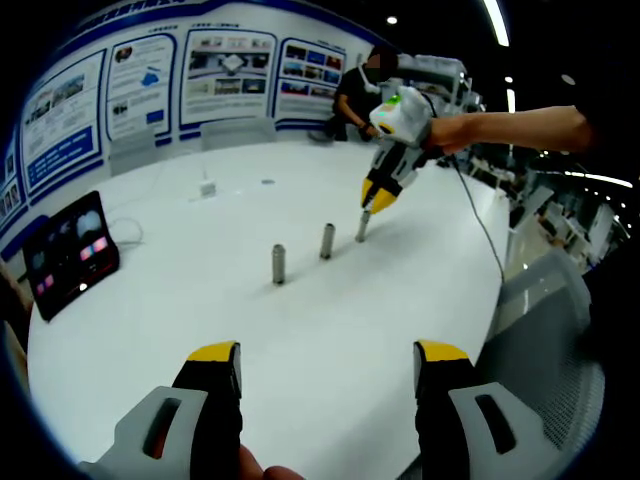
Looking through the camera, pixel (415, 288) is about 11.5in away.
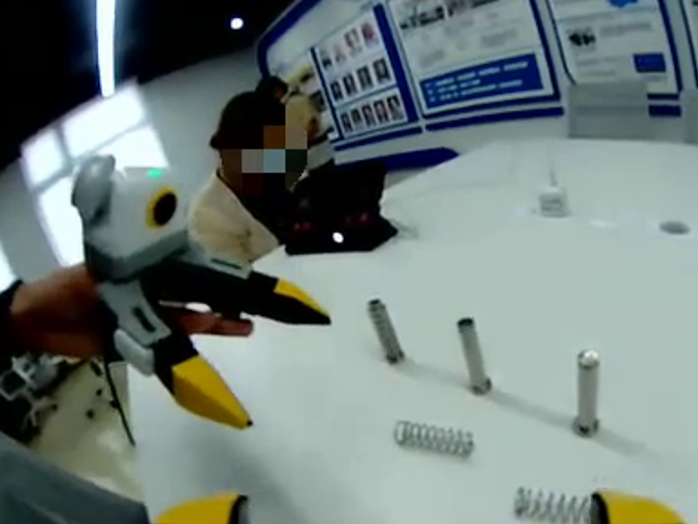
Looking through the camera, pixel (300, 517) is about 7.9in away.
